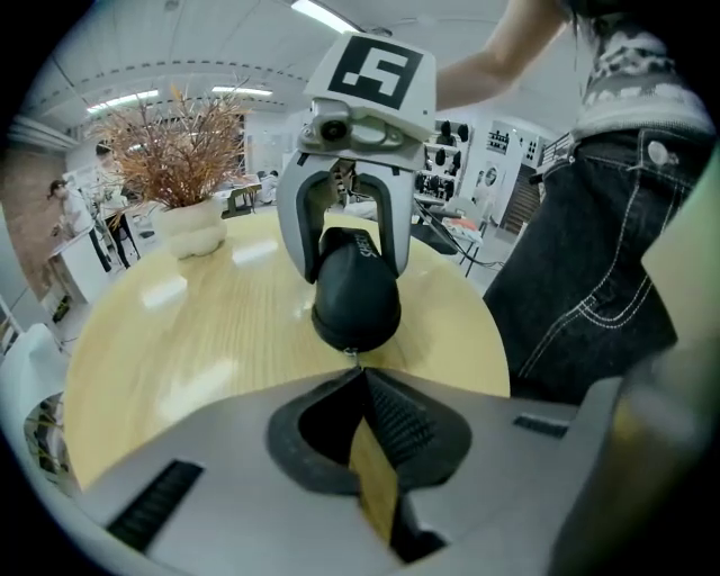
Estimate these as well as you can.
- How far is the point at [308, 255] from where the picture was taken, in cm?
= 13.6
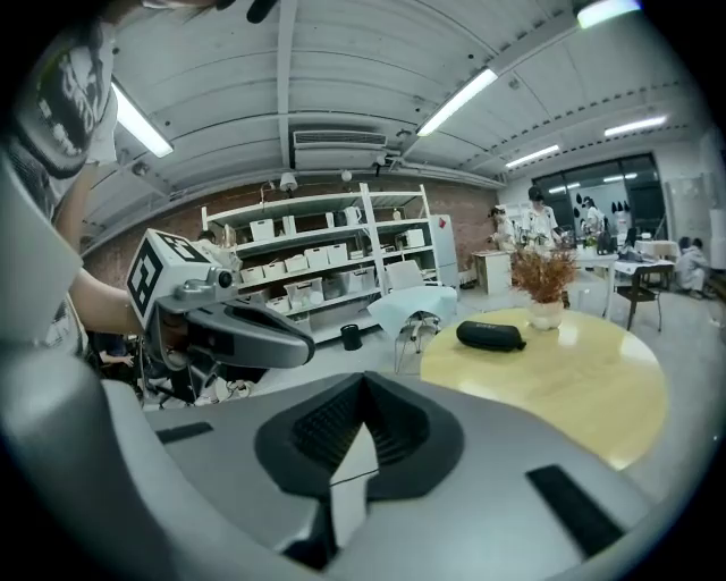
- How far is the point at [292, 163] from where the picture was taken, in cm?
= 221.9
